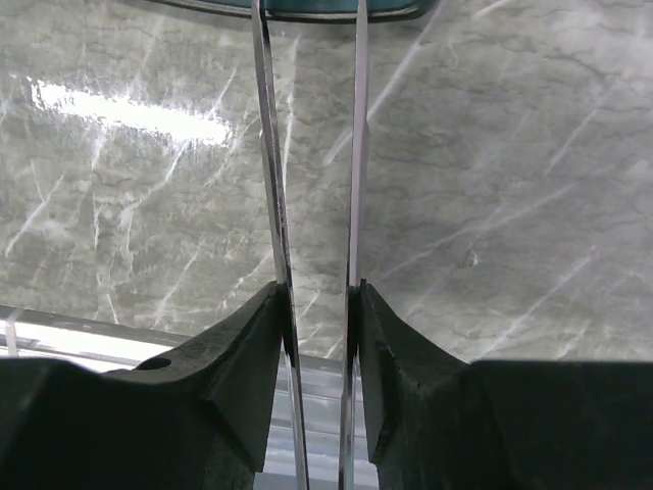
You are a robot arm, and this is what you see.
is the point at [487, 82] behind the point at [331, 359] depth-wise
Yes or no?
No
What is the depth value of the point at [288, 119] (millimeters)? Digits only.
160
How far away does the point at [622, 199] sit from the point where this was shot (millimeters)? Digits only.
177
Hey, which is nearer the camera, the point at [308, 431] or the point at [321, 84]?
point at [321, 84]
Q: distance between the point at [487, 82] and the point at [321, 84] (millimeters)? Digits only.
64
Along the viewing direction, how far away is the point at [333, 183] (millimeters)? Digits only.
172
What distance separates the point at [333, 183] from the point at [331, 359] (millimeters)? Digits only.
99
